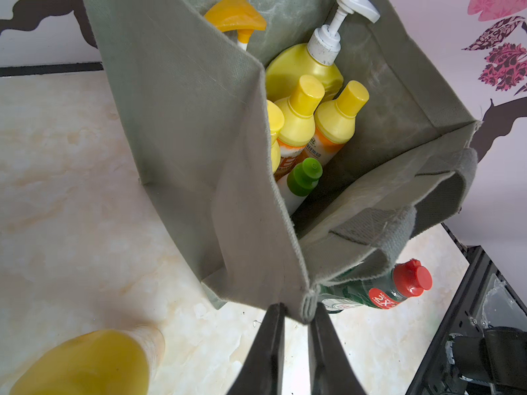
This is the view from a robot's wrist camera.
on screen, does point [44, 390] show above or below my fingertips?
Below
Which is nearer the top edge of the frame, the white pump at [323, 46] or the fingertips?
The white pump at [323, 46]
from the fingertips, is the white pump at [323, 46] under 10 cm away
No
